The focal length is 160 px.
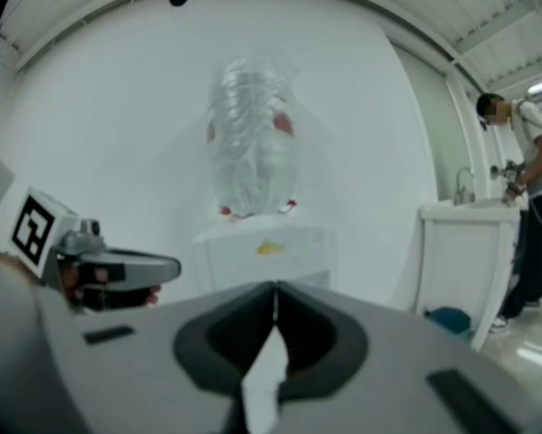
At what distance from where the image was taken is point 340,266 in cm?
66.6

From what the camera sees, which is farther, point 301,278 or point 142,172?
point 142,172

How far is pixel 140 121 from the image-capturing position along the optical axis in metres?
0.519

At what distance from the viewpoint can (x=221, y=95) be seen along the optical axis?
0.332m

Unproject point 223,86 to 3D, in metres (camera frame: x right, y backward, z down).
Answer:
(-0.123, -0.326, -0.331)

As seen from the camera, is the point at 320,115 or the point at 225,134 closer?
the point at 225,134

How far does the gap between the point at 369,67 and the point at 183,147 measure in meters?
1.166

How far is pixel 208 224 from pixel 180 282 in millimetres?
268

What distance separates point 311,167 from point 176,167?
0.543 meters

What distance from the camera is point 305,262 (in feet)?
1.064

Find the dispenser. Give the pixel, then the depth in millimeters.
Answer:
[266,255], 305 millimeters

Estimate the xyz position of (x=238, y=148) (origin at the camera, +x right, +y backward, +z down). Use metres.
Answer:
(-0.074, -0.338, -0.154)

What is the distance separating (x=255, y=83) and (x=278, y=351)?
1018 millimetres

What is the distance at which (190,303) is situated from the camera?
6.8 centimetres

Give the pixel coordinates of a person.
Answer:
(539, 233)

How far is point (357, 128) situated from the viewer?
2.135 ft

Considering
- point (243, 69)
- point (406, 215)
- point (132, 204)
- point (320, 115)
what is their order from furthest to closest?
1. point (406, 215)
2. point (320, 115)
3. point (132, 204)
4. point (243, 69)

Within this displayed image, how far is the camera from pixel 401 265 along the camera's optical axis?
0.724 m

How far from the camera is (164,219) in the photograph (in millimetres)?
560
